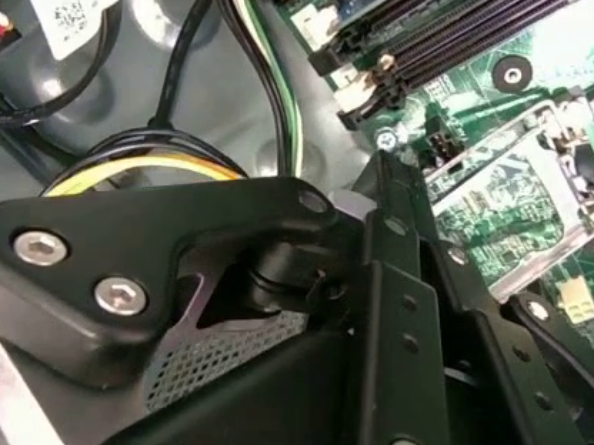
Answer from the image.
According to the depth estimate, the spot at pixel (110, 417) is 73 millimetres from the camera.
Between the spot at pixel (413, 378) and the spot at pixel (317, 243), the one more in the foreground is the spot at pixel (413, 378).
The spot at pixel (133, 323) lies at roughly 73 millimetres from the camera.
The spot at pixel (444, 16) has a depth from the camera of 155 millimetres.
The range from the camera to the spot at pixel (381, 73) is 161 millimetres.
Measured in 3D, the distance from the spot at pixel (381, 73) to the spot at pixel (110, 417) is 121 millimetres.
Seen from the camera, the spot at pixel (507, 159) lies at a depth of 179 millimetres.
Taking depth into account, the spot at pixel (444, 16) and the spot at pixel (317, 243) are 84 millimetres apart.
